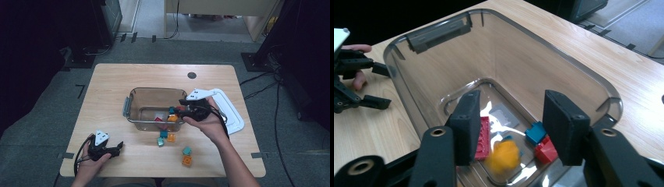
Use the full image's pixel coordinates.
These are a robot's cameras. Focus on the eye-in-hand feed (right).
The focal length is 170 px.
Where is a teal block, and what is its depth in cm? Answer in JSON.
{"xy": [535, 131], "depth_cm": 24.6}
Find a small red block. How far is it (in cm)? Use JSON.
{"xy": [546, 149], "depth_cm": 21.3}
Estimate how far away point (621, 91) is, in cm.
30.9
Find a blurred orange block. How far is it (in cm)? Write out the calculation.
Pixel: (504, 154)
Endpoints: (487, 166), (517, 147)
Apparent size = sqrt((517 - 487)^2 + (166 - 147)^2) = 36 px
Actual size: about 5.0 cm
Distance from the camera = focal length * actual size / apparent size = 170 * 5.0 / 36 = 23.6 cm
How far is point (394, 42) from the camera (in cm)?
21.1
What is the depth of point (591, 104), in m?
0.170
